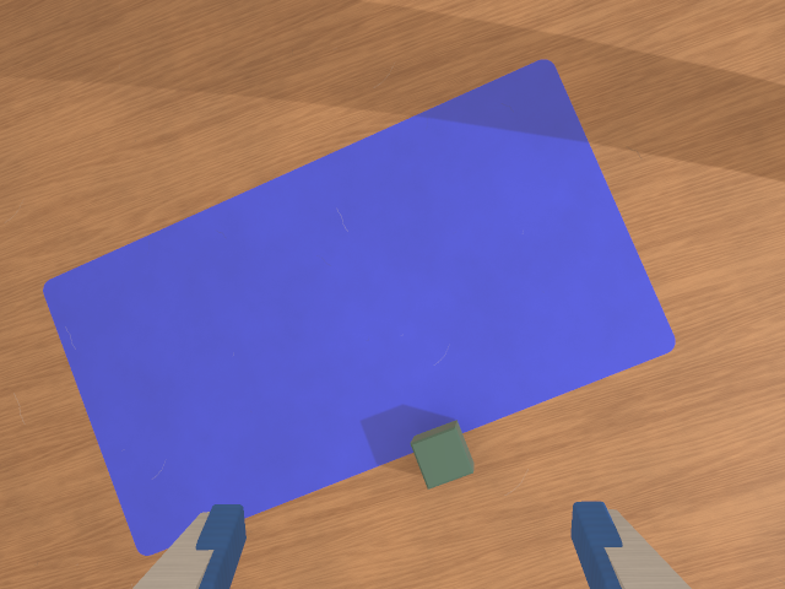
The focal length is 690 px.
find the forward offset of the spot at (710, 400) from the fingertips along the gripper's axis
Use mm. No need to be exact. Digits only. 284
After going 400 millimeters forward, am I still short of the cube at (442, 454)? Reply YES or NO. NO
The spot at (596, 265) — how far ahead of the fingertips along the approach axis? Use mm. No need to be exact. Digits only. 322
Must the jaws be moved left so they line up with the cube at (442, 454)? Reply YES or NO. NO
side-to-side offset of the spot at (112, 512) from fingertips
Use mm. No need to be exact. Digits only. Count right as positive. -213
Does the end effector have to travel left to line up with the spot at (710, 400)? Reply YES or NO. NO
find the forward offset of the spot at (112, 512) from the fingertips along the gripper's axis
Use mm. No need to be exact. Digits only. 300
